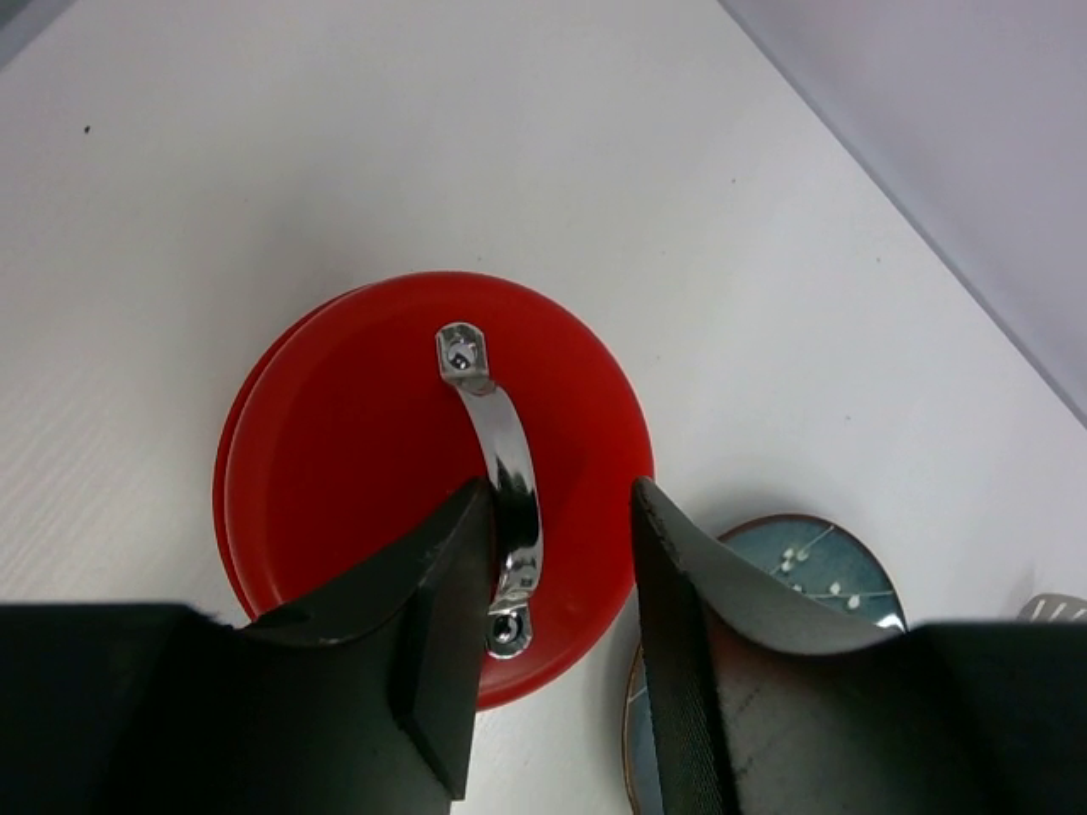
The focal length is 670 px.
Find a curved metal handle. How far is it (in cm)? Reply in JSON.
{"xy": [462, 343], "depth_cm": 15.0}
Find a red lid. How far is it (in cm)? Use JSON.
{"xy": [349, 440], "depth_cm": 14.6}
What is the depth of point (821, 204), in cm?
42.5
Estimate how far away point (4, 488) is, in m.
0.244
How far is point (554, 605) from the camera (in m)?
0.162
